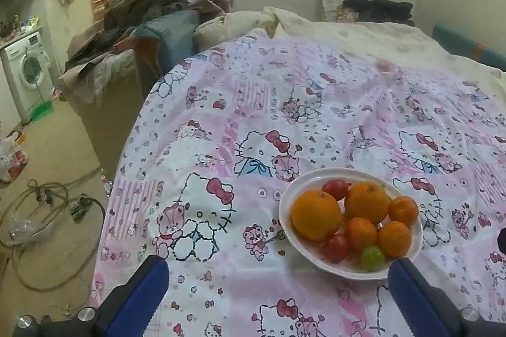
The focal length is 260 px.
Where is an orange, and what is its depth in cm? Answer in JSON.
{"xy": [314, 211], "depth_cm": 29.8}
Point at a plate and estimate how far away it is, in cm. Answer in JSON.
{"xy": [312, 181], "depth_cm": 38.3}
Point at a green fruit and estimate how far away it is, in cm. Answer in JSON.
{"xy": [371, 257], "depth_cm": 27.7}
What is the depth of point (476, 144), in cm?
48.8
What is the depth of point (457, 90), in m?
0.721
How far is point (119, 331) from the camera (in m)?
0.061
